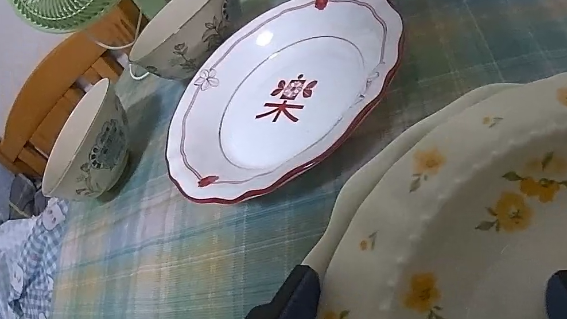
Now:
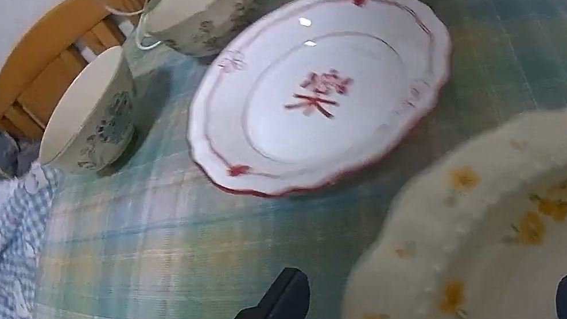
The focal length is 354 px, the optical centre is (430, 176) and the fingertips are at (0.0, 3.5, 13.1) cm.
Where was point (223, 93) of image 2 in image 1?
[199, 110]
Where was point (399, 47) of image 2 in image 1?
[358, 43]
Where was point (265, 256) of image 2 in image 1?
[240, 262]
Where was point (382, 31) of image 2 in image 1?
[342, 30]
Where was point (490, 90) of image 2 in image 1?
[456, 75]
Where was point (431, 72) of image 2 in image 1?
[383, 61]
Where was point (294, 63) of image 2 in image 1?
[263, 74]
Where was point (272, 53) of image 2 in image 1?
[243, 66]
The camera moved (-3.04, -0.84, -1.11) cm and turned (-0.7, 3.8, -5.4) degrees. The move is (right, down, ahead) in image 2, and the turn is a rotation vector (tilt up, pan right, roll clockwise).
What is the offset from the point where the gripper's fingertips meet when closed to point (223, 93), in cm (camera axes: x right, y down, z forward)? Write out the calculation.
Same point in image 1: (199, 110)
Lens distortion: too large to triangulate
Depth by eye ≈ 21.3 cm
Right of the camera ≈ -14.6 cm
Down from the camera ≈ -5.9 cm
From the fingertips = (right, down, depth) - fingertips = (-14.6, -5.9, 21.3) - (0.0, 3.5, 13.1) = (-14.6, -9.4, 8.2) cm
Would the fingertips close on that exact spot? no
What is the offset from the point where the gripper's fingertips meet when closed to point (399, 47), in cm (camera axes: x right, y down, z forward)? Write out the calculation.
Same point in image 1: (358, 43)
Lens distortion: small
Without the rotation = (358, 43) rotated by (0.7, -3.8, 5.4) degrees = (346, 29)
Disparity in x = 346 - 399 = -53 px
Pixels from centre = 346 - 430 = -84 px
Depth = (focal length · move right - pixels from centre · move ahead) / disparity = (354 · (-3.04) - (-84) · (-1.11)) / (-53) = (-1076.16 - 93.24) / (-53) = -1169.4 / (-53) = 22.1 cm
Right of the camera ≈ -2.1 cm
Down from the camera ≈ -8.5 cm
From the fingertips = (right, down, depth) - fingertips = (-2.1, -8.5, 22.1) - (0.0, 3.5, 13.1) = (-2.1, -12.0, 9.0) cm
Would the fingertips close on that exact spot? no
